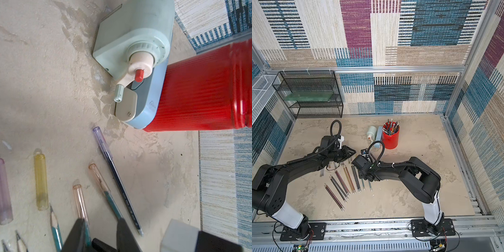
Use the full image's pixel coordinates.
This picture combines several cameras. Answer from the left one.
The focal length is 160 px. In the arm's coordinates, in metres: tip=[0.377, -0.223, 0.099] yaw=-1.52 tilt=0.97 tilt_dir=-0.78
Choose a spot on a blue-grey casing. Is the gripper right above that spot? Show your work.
Blue-grey casing: pixel (148, 98)
Where the gripper would land: (43, 203)
Error right in the image ≈ 0.112 m
Error up in the image ≈ 0.109 m
Image right, in the arm's axes = (cos(yaw), sin(yaw)) = (cos(-1.52), sin(-1.52)) = (0.051, -0.999)
Image up, in the arm's axes = (-sin(yaw), cos(yaw)) = (0.999, 0.051)
Move = error right * image right + error up * image up = 0.112 * (0.051, -0.999) + 0.109 * (0.999, 0.051) = (0.115, -0.106) m
Target = tip + move = (0.377, -0.223) + (0.115, -0.106) = (0.492, -0.329) m
Distance to move = sqrt(0.115^2 + (-0.106)^2) = 0.156 m
Lined up (within 0.02 m)? 0.156 >= 0.02, so no
